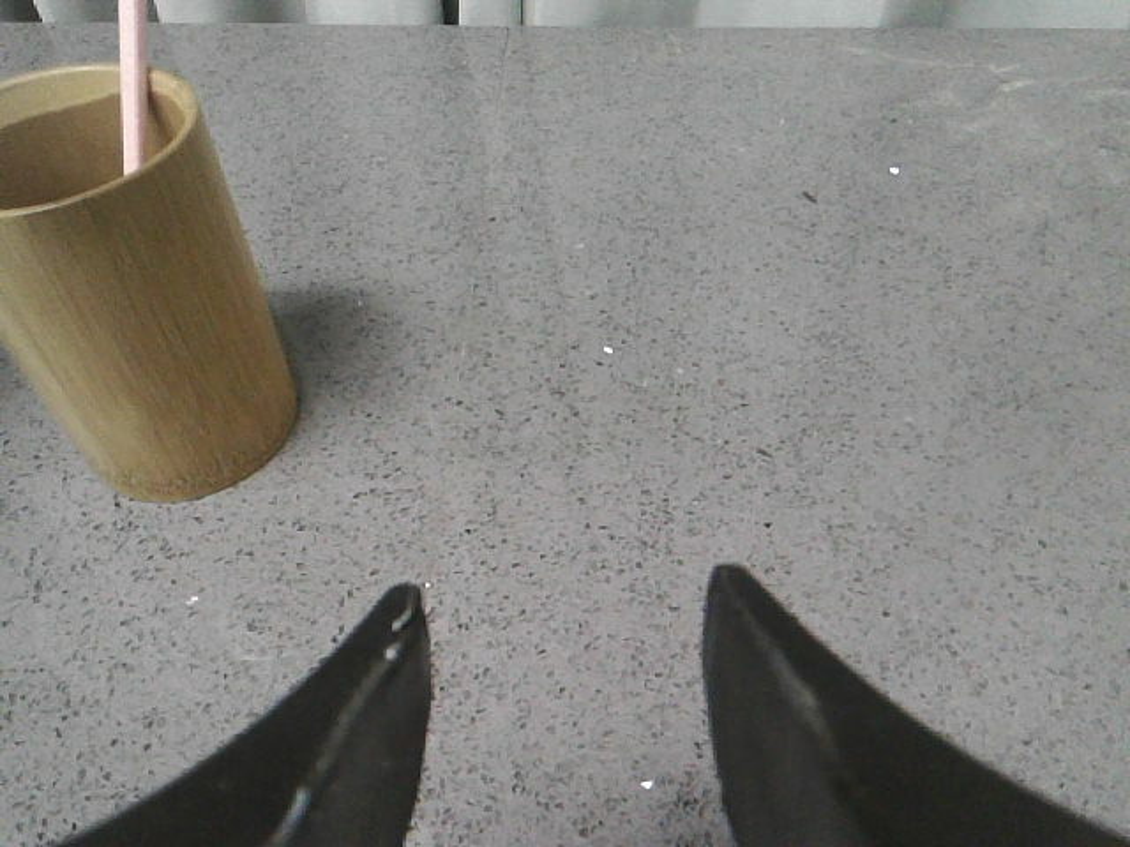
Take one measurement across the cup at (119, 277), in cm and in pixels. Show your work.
Physical span ≈ 14.5 cm
Endpoints: (50, 71), (192, 496)
Span in the image = √((192 − 50)² + (496 − 71)²) = 448 px
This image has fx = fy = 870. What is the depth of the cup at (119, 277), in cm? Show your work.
Distance from the camera = focal length × physical span / span in the image = 870 × 14.5 / 448 = 28.2 cm
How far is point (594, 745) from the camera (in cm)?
26.1
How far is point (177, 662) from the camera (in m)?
0.278
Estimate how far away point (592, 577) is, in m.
0.298
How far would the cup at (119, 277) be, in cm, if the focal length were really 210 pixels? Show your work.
Distance from the camera = focal length × physical span / span in the image = 210 × 14.5 / 448 = 6.8 cm
